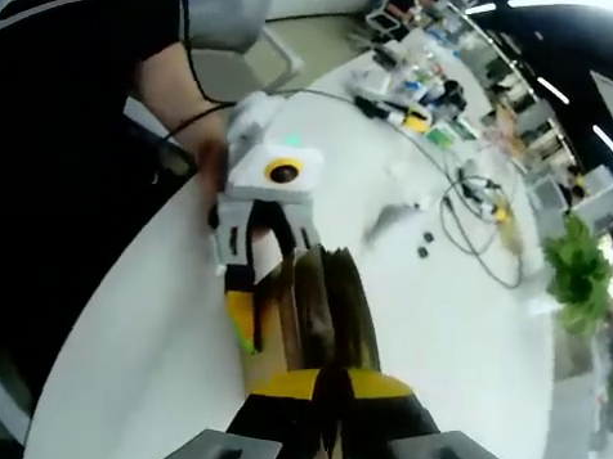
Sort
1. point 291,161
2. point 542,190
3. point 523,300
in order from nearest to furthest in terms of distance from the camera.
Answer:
1. point 291,161
2. point 523,300
3. point 542,190

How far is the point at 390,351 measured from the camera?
0.33 m

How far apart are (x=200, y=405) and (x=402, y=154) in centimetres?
58.9

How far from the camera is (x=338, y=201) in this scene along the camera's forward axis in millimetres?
407

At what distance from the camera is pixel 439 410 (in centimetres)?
31.9

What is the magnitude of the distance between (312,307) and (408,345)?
293 millimetres

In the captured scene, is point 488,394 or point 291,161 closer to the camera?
point 291,161

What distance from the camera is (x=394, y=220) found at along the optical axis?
41.4cm

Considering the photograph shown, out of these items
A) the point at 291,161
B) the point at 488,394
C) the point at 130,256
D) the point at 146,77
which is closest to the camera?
the point at 291,161

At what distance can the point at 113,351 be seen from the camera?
0.19 meters

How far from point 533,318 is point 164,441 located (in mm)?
994

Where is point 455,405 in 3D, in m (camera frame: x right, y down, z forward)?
(0.245, 0.294, 0.336)

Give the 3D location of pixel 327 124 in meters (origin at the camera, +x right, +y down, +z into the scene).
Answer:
(0.038, -0.199, 0.488)

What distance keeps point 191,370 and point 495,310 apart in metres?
0.63

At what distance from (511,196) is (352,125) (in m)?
0.88

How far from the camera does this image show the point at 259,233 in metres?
0.27

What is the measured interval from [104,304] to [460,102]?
3.355 ft

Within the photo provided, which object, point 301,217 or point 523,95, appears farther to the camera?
point 523,95

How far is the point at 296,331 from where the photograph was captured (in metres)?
0.13

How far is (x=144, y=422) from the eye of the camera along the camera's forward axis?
173mm

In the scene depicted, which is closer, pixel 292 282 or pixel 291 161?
pixel 292 282

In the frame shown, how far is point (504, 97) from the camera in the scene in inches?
160.98

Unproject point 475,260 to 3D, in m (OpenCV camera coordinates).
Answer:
(0.392, 0.068, 0.545)
